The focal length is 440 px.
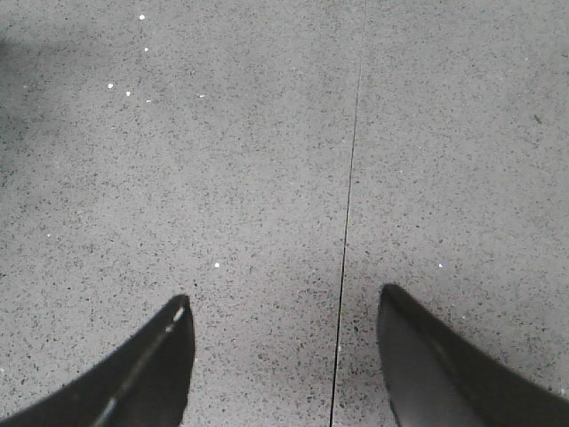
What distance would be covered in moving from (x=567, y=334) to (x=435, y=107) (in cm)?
22.5

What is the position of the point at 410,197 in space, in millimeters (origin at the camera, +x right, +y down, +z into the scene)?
(114, -5, 388)

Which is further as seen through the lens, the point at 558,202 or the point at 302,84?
the point at 302,84

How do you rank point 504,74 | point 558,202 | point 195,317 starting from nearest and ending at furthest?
point 195,317, point 558,202, point 504,74

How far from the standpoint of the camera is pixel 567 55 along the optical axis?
0.448m

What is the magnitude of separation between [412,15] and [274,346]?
374 mm

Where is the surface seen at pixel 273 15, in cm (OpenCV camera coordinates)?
(-0.9, -20.7, 48.6)

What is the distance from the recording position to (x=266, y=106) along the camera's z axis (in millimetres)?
436

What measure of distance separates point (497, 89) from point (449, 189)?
125 millimetres

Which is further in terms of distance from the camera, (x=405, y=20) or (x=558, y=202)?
(x=405, y=20)

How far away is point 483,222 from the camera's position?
37.6cm

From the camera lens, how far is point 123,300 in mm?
360

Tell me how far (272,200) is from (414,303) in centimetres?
29.3

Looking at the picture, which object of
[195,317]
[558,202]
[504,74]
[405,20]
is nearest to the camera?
[195,317]

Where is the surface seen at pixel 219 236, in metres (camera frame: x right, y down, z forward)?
(-0.054, 0.029, 0.379)

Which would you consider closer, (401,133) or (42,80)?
(401,133)

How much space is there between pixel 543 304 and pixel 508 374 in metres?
0.323

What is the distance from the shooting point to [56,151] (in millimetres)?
422

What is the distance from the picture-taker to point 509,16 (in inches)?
18.59

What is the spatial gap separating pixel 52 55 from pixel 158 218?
23.4 cm

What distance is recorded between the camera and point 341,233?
1.235 ft

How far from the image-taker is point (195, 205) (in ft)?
1.287

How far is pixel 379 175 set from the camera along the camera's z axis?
1.308 ft
